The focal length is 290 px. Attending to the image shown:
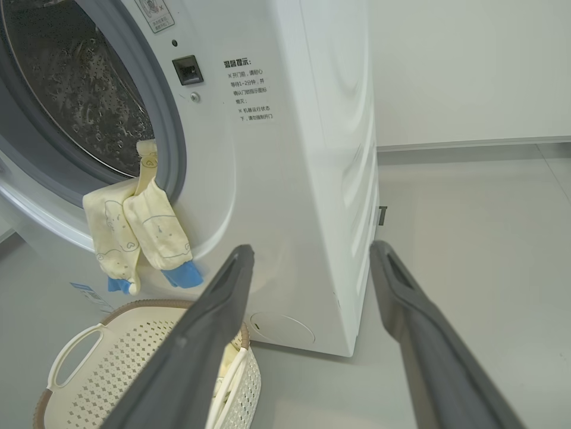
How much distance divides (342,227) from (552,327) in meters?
0.40

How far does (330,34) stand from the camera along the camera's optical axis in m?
0.28

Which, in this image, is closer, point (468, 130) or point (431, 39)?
point (431, 39)

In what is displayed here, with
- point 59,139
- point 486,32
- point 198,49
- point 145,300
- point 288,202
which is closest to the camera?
point 198,49

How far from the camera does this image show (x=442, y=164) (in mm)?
844

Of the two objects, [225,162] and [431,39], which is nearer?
[225,162]

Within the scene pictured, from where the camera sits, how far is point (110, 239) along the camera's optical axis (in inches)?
17.86

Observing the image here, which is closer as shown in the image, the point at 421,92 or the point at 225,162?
the point at 225,162

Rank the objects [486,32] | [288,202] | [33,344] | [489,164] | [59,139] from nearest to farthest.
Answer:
[288,202] → [59,139] → [486,32] → [33,344] → [489,164]

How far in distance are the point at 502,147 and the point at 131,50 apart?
0.99 metres

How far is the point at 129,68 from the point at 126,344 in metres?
0.48

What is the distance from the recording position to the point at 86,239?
48.0cm

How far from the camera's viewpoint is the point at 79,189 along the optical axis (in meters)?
0.43

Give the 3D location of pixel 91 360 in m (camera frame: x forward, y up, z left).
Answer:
(0.490, -0.237, 0.313)

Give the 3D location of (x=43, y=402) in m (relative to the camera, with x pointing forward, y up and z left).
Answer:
(0.409, -0.257, 0.331)

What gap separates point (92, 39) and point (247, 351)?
52.1cm

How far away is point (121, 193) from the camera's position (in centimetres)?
41.4

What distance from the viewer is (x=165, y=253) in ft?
1.27

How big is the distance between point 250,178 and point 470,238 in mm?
557

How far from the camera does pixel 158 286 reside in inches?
19.22

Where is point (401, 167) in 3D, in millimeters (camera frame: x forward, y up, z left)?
(883, 148, -365)

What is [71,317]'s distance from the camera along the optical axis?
709 mm

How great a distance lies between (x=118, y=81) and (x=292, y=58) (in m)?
0.40
